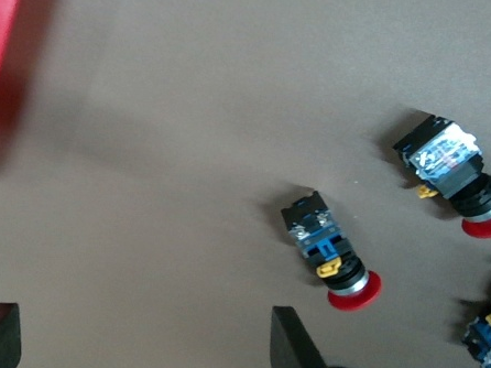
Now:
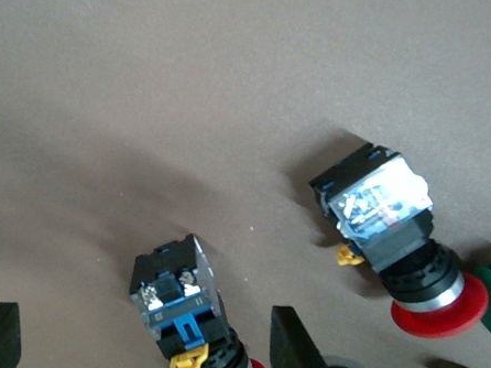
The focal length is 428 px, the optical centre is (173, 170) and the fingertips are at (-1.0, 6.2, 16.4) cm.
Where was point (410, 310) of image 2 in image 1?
[473, 221]
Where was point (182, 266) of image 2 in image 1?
[317, 210]
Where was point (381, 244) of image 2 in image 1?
[447, 180]
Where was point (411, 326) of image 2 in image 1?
[475, 232]
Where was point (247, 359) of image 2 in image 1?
[364, 268]
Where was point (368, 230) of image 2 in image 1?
[437, 173]
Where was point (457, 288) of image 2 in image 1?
out of view
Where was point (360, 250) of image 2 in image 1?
[434, 186]
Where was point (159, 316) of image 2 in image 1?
[308, 242]
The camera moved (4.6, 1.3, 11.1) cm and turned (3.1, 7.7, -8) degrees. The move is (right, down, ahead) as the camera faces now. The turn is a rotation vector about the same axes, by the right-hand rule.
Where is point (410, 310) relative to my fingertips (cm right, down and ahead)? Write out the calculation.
Match in image 1: (473, 221)
Lens distortion: small, but the point shifts too little to triangulate reliably
Estimated depth ≈ 18.0 cm
Right of the camera ≈ 10.1 cm
Down from the camera ≈ 6.0 cm
From the fingertips = (right, down, depth) - fingertips = (10.1, 6.0, 18.0) - (-1.0, 6.2, 16.4) = (11.1, -0.2, 1.6) cm
Between the fingers? no
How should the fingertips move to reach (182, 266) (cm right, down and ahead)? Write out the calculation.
Match in image 1: (317, 210)
Lens distortion: small
Without the rotation = (317, 210) rotated by (-3.1, -7.7, 8) degrees = (248, 247)
Shift in x = 248 - 182 = 66 px
Pixels from centre = 248 - 173 = 75 px
Depth = (focal length * move right - pixels from centre * move ahead) / shift = (428 * 4.6 - 75 * 11.1) / 66 = (1968.8 - 832.5) / 66 = 1136.3 / 66 = 17.2 cm
Right of the camera = (x - centre x) * depth / focal length = (182 - 173) * 17.2 / 428 = 0.4 cm
Down from the camera = (y - centre y) * depth / focal length = (266 - 170) * 17.2 / 428 = 3.9 cm
From the fingertips = (right, down, depth) - fingertips = (0.4, 3.9, 17.2) - (-1.0, 6.2, 16.4) = (1.4, -2.3, 0.8) cm
Between the fingers? no
